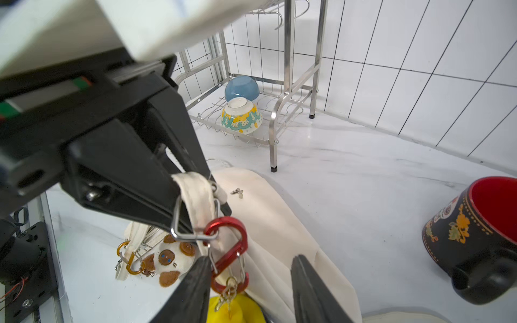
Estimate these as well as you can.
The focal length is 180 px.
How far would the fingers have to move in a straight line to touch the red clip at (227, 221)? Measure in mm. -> 25mm
